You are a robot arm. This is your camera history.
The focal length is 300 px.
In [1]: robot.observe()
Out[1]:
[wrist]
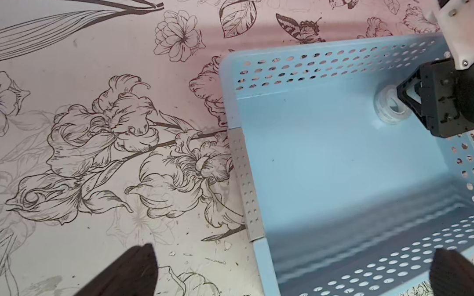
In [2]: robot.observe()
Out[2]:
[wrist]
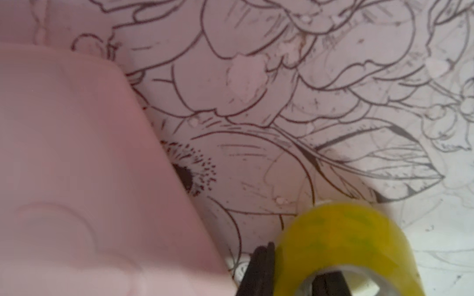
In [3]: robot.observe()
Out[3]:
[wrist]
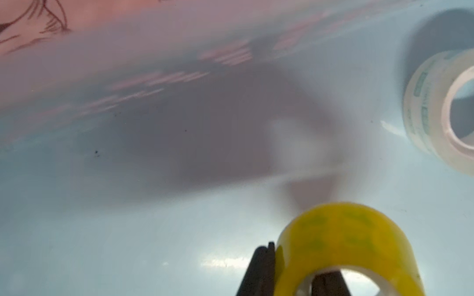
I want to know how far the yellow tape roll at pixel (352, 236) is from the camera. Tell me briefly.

About 0.080 metres from the camera.

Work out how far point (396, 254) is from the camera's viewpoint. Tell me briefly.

0.079 metres.

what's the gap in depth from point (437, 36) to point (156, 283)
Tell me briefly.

Approximately 0.037 metres.

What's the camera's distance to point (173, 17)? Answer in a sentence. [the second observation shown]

It's about 0.078 metres away.

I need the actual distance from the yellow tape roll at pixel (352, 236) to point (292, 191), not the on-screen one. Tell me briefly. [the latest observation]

About 0.043 metres.

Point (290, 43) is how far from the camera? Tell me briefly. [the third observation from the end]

Close to 0.363 metres.

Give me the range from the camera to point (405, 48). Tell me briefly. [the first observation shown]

Maybe 0.304 metres.

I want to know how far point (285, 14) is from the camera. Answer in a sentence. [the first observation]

Its depth is about 0.374 metres.

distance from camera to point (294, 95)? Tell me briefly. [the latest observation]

0.111 metres, roughly.

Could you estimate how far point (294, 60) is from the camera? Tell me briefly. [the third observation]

Close to 0.108 metres.

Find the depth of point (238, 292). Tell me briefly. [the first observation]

Close to 0.294 metres.

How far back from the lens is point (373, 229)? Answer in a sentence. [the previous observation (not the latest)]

It's about 0.085 metres away.

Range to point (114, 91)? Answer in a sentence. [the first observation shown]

Its depth is about 0.323 metres.

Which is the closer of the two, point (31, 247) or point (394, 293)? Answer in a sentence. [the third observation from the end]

Point (394, 293) is closer.

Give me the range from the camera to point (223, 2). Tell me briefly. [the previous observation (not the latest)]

Roughly 0.075 metres.

